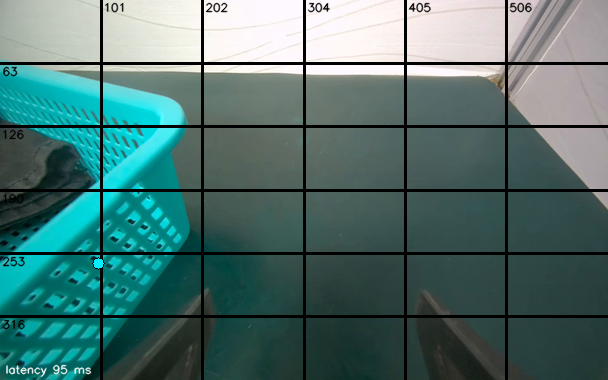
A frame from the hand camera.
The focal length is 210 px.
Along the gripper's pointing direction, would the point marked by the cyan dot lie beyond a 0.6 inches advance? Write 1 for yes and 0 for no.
1
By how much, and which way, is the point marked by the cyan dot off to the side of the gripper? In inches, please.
The horizontal offset in the image from the tool tip to the point marked by the cyan dot is 4.6 inches to the left.
